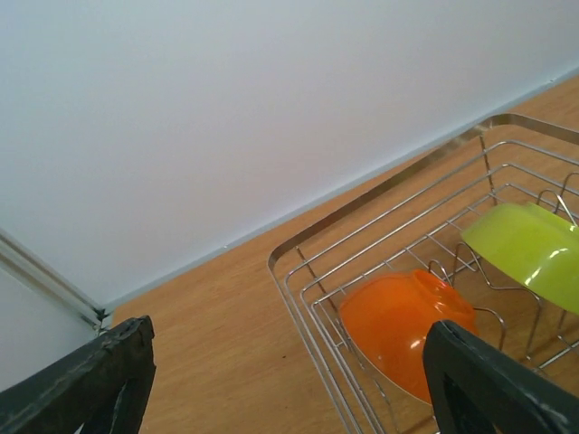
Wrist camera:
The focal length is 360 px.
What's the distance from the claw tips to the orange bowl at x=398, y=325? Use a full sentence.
Measured at the fingertips, my distance to the orange bowl at x=398, y=325 is 7.1 inches.
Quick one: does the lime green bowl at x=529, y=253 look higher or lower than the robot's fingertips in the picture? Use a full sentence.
The lime green bowl at x=529, y=253 is higher in the picture.
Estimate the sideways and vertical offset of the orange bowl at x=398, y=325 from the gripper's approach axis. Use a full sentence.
To line the gripper up with the orange bowl at x=398, y=325 in its own frame, it should move 3.0 inches right and 4.3 inches down.
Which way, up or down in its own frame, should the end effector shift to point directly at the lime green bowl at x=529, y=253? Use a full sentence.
In the gripper's own frame, pointing straight at the lime green bowl at x=529, y=253 requires the gripper to move down.
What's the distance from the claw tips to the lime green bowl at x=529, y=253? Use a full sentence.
Measured at the fingertips, my distance to the lime green bowl at x=529, y=253 is 9.5 inches.
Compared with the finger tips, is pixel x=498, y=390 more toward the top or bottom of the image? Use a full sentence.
Pixel x=498, y=390 is nearer the bottom of the image than the finger tips.
